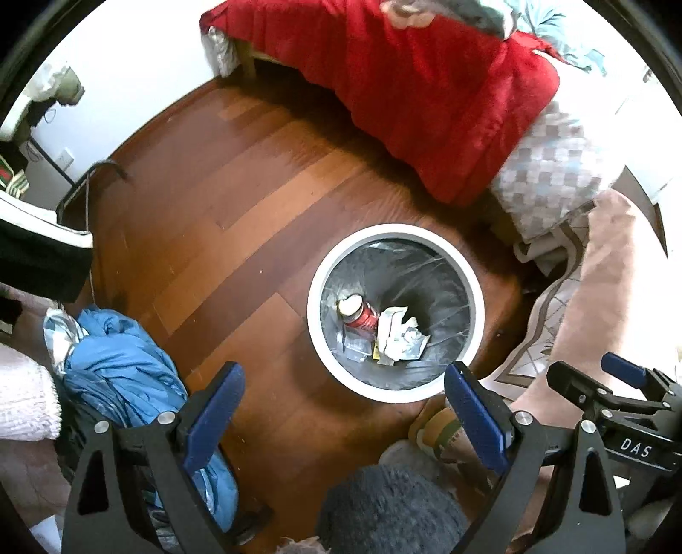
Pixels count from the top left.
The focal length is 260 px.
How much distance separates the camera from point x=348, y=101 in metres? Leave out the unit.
0.63
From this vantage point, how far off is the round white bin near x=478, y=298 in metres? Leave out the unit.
0.35
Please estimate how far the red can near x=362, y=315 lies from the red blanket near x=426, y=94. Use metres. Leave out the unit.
0.52
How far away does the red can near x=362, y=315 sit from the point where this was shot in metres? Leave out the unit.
0.50
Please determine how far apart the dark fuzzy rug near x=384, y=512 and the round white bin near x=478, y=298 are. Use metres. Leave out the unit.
0.31
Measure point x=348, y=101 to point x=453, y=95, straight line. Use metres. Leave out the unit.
0.34
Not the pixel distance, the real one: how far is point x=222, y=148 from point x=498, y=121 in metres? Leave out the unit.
0.88
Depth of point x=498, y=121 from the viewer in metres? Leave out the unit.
0.38
